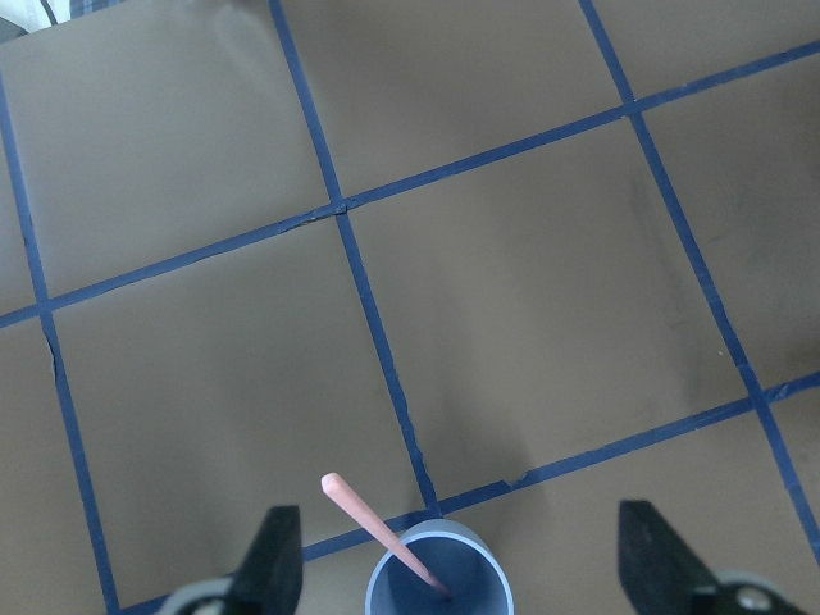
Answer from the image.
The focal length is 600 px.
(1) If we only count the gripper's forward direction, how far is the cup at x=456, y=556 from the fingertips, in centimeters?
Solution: 23.5
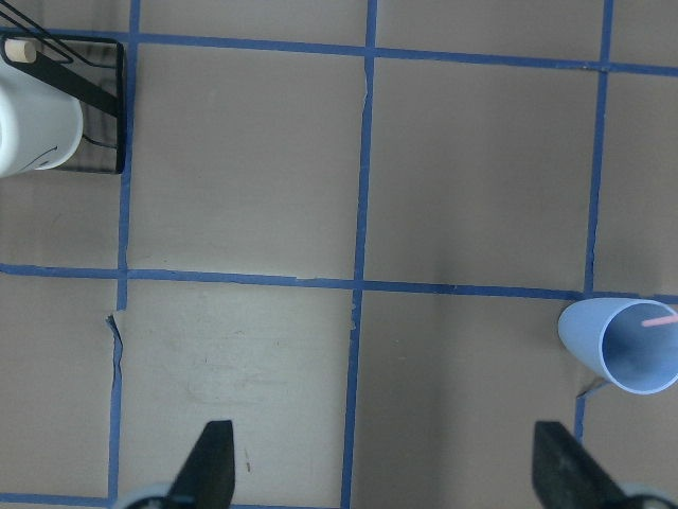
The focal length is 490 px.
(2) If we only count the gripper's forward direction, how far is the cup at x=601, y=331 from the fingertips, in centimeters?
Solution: 25.8
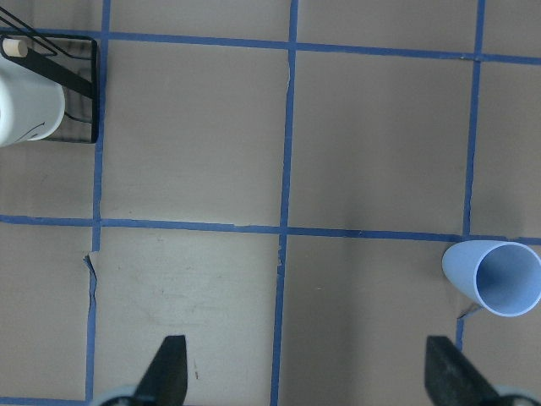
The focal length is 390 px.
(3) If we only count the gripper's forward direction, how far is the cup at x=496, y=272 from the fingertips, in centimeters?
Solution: 32.9
